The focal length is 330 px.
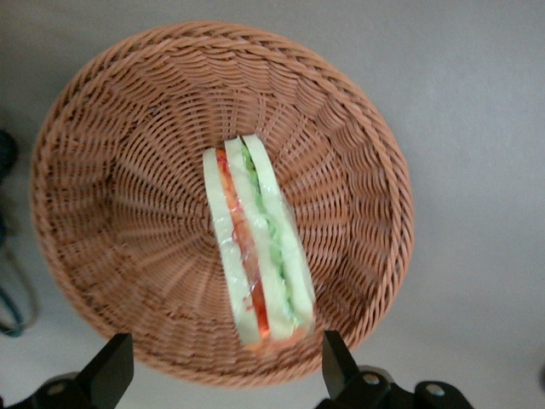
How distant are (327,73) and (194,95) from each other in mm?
110

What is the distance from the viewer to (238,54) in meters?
0.22

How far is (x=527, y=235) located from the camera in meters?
0.29

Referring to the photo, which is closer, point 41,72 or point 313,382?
point 41,72

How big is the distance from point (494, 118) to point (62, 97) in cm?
32.3

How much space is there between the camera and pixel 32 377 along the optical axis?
385mm

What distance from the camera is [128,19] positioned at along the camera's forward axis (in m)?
0.26

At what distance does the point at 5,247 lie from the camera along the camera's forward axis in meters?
0.33

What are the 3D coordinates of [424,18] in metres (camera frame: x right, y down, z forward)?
(0.111, -0.141, 0.242)

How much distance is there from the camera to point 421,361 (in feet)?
1.11

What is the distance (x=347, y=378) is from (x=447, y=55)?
246 mm

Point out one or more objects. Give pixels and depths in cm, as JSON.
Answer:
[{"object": "sandwich", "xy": [256, 256], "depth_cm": 20.1}, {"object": "basket", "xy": [129, 188], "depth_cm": 28.8}]

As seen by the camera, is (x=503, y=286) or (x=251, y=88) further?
(x=503, y=286)

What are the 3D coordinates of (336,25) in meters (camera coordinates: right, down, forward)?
(0.047, -0.139, 0.248)

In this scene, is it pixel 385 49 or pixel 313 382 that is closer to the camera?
pixel 385 49

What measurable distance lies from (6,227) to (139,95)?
209mm

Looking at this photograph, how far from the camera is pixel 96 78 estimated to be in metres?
0.22

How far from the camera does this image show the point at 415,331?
0.33 m
